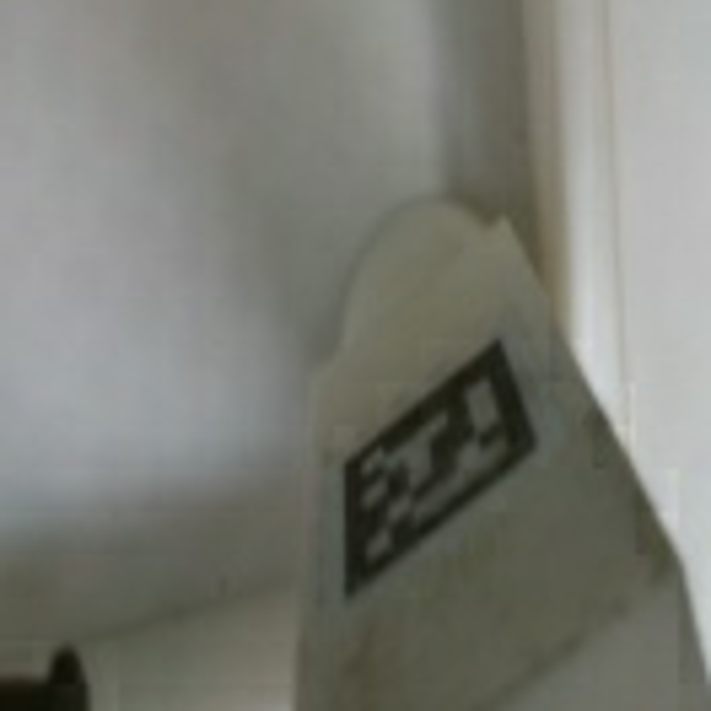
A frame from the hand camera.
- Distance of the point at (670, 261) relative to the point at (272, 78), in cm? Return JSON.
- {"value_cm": 6.5}
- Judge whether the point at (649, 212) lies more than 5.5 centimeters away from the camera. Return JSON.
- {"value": true}
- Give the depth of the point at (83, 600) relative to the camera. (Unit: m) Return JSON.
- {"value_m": 0.152}
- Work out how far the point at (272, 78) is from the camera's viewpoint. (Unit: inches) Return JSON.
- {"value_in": 5.5}
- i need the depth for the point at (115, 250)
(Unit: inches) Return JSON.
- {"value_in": 5.7}
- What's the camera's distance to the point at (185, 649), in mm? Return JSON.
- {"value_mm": 145}
